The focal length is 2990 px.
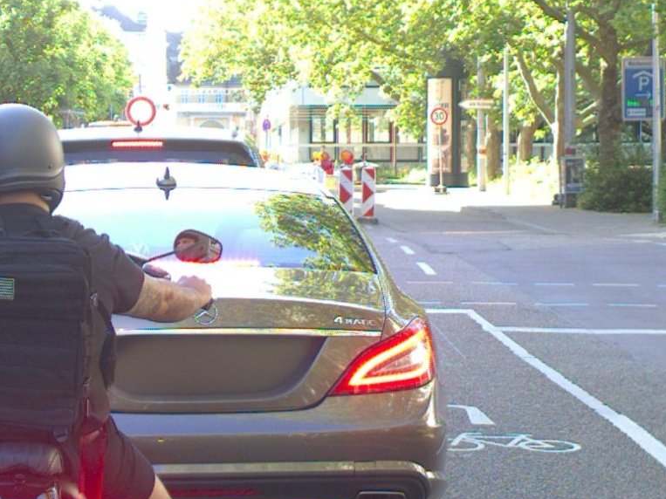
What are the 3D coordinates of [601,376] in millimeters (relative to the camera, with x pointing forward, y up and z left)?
(19988, -839, -1790)

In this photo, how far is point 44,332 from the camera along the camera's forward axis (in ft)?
23.1

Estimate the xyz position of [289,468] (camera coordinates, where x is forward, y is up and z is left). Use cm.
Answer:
(968, -70, 14)

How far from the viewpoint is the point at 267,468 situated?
958 centimetres

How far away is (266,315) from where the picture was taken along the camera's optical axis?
971 centimetres

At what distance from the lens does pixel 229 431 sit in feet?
31.5

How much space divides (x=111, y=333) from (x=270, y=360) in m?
2.62

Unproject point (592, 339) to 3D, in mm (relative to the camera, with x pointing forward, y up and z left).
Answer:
(23819, -708, -2058)

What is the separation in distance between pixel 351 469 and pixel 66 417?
2763 millimetres

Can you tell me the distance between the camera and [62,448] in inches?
276

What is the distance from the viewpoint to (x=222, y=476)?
31.4 ft

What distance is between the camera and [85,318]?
23.2 feet

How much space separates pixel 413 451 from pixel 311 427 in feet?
1.12

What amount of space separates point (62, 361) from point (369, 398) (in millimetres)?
2804

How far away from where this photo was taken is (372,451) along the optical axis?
31.8 ft

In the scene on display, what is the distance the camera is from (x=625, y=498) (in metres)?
13.0
